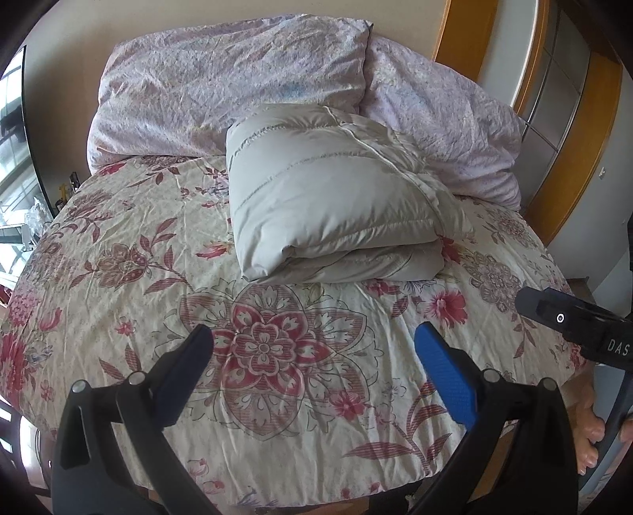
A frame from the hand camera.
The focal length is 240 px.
- How far does the surface at (x=460, y=107) lie from the point of view of this shot? [centimetres]
= 41
- What's the camera's distance to the surface at (x=336, y=387)? [centimetres]
= 19
- i need the depth for the floral bedspread at (x=118, y=253)
[centimetres]
= 23
- Using depth, how far is the floral bedspread at (x=118, y=253) from the beige quilted puffer jacket at (x=332, y=197)? [centimetres]
= 27
- depth of the surface at (x=231, y=118)
[centimetres]
= 37
